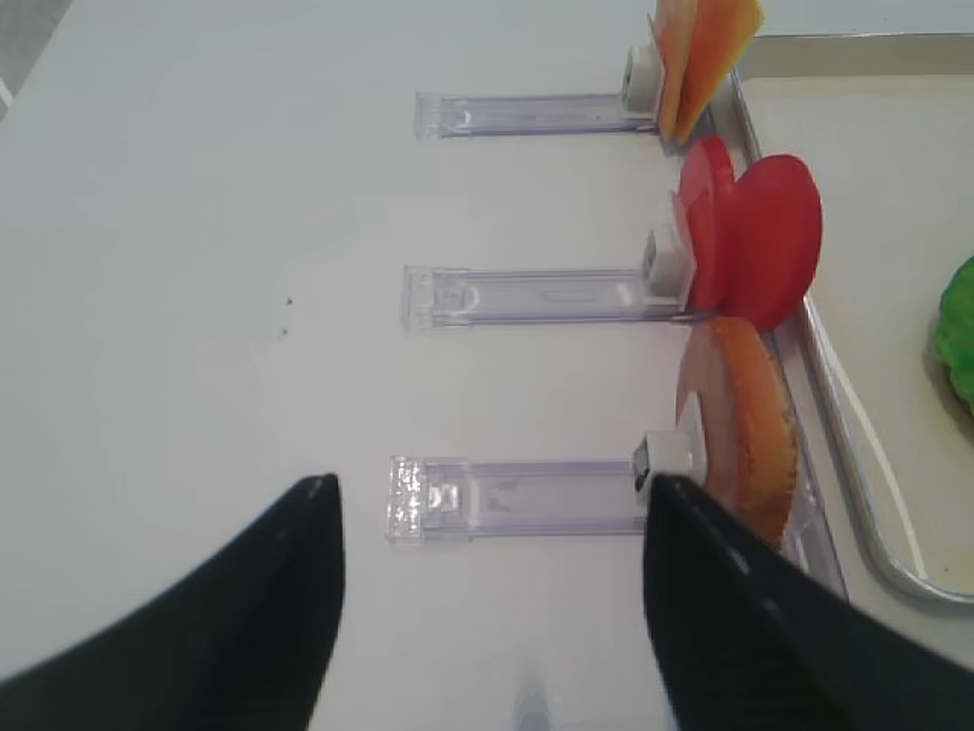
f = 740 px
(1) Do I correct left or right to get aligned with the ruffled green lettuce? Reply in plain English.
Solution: To grasp the ruffled green lettuce, the jaws have to slide right.
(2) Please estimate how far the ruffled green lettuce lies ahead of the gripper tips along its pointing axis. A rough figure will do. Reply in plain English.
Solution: Ignoring sideways offset, the ruffled green lettuce is ahead of the fingertips along the gripper's pointing direction by 18 centimetres.
